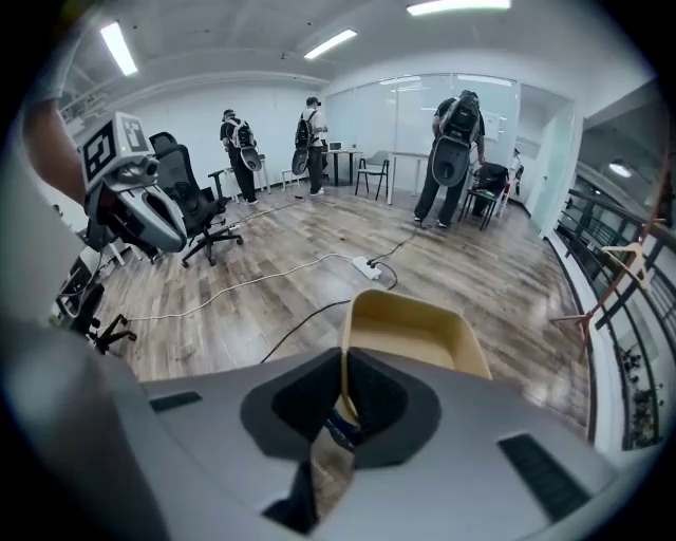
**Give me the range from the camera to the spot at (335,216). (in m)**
1.867 m

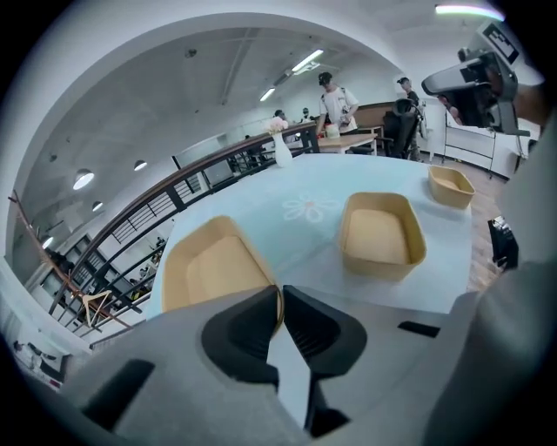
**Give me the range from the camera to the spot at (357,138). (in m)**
1.236 m

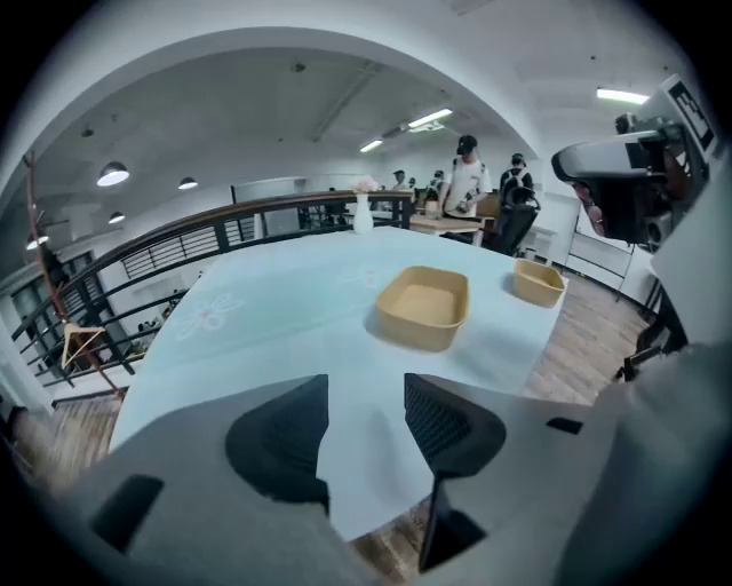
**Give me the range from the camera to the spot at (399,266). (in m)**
0.444 m

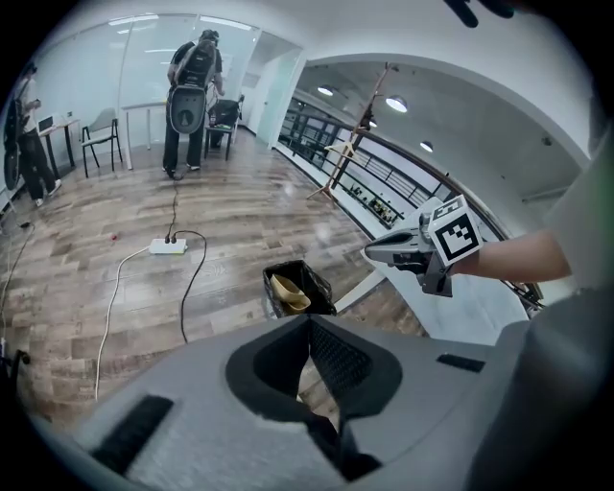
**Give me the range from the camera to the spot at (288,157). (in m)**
2.616 m

